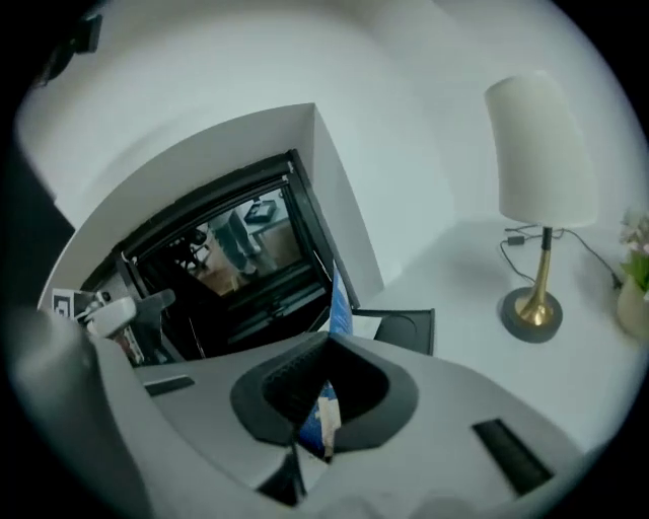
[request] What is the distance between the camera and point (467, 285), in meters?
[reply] 0.301 m
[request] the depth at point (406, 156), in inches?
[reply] 17.9 in
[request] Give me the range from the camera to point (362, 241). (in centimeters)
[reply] 48.0 cm
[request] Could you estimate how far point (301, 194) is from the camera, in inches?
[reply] 24.5 in
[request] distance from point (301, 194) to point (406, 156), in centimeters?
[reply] 43.6 cm
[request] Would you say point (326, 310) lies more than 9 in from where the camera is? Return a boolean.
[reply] true
